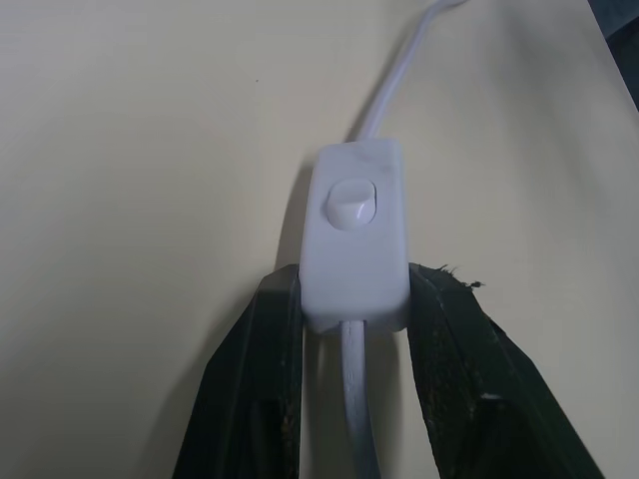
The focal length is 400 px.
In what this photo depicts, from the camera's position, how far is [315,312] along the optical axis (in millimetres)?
88

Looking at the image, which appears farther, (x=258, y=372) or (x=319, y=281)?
(x=319, y=281)

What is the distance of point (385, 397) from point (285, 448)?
32mm

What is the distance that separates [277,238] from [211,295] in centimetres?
2.2

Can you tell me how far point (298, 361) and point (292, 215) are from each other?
4.5 cm

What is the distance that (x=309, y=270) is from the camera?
0.092 meters

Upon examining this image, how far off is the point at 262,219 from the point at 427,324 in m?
0.052

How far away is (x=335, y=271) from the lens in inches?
3.51

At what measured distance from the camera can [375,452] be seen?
80 millimetres

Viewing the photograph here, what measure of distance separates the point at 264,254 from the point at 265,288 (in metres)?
0.016

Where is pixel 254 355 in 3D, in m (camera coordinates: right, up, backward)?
(-0.011, -0.020, -0.068)

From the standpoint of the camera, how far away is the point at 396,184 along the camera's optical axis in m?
0.100

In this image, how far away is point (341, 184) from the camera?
0.103 metres

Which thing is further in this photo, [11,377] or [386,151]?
[386,151]

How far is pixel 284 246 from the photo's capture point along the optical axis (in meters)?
0.103

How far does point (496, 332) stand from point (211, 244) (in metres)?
0.069

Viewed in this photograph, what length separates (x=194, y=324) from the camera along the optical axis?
0.305ft

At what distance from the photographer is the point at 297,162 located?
119mm

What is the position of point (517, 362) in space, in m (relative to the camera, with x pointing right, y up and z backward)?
(0.033, -0.020, -0.065)

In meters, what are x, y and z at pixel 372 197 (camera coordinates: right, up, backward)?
(0.013, 0.011, -0.096)

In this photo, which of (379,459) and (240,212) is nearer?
(379,459)
